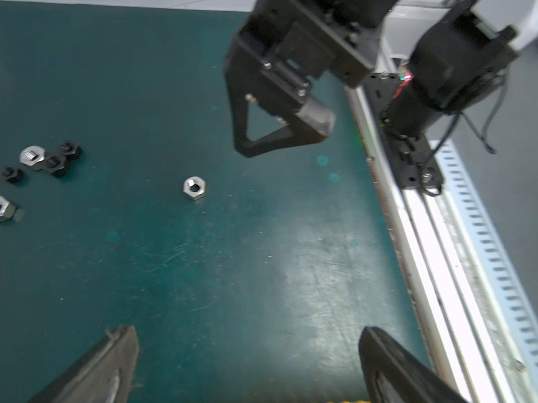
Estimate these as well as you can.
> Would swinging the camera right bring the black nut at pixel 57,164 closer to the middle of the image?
No
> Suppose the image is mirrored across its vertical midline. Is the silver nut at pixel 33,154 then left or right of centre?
Right
